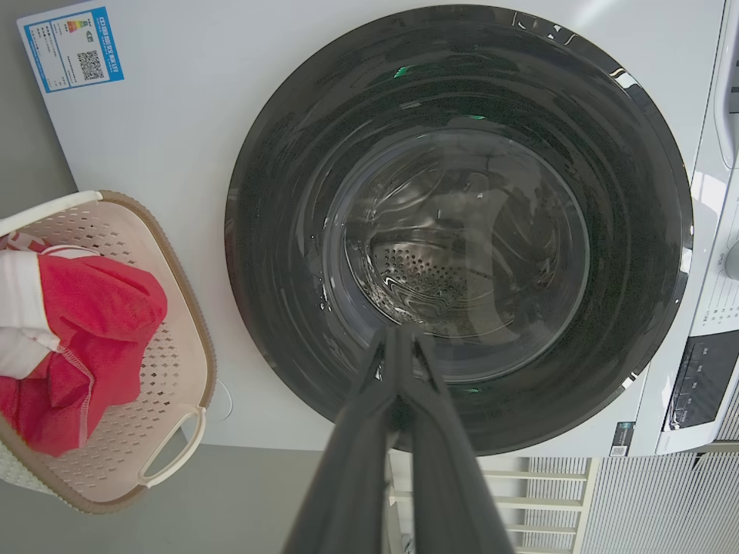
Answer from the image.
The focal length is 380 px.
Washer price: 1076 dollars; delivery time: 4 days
- Find the distance between the spot at pixel (609,398) and the door located at (456,231). Use inches. A rough figure will do. Leave out the unit.
= 10
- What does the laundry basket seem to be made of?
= Plastic
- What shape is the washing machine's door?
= The door is round.
- Not the pixel distance, the real one: how far is the spot at pixel (288,157) from the spot at pixel (650,157)? Use inches. A rough figure will do. Leave out the unit.
= 12
- Give me the depth of the spot at pixel (496,292). Use inches. A rough figure will do. Leave out the unit.
= 16
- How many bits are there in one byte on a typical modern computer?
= Eight bits
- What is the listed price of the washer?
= The washer is priced at 1076 dollars.
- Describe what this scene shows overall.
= A white front-loading washing machine with a large dark round door fills most of the view. To the left is a pale laundry basket holding red and white fabric. A dark gripper reaches in from the bottom edge.
